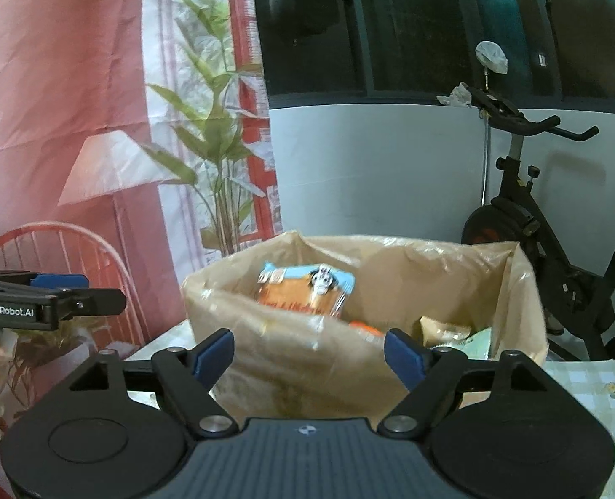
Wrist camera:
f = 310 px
- What's the z-distance of the surface at (353, 303) from the camera?
- 37.8 centimetres
- is the packet at (306, 290) further away than 19 centimetres from cam
True or false?
- true
- How far into the scene is the surface at (67, 350), counting from the camera?
- 44.2 centimetres
- In terms of distance to the camera, which is greater: the surface at (450, 317) or the surface at (481, 114)?
- the surface at (481, 114)
- If I drew a straight line from the surface at (409, 4) to the packet at (306, 290), how long would it be?
- 176.4 centimetres
